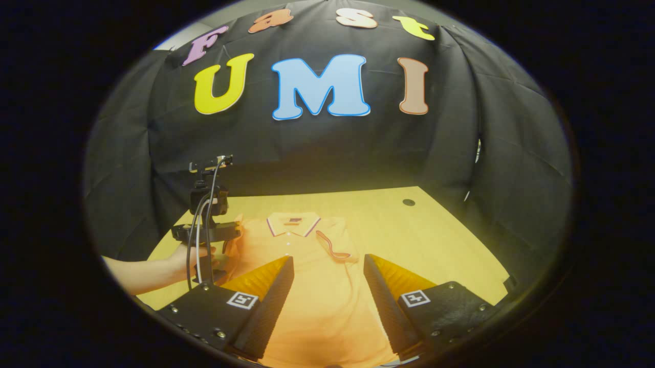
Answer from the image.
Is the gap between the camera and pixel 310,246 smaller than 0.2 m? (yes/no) No
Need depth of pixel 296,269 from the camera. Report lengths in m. Pixel 296,269 is at a depth of 0.341 m.
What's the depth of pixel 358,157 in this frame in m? From the viewpoint of this photo, pixel 358,157 is 0.632 m away.
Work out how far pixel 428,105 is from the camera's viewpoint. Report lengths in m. Looking through the camera, pixel 428,105 is about 0.509 m away.
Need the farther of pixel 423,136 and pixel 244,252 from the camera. Depth comparison of pixel 423,136 and pixel 244,252: the farther is pixel 423,136.
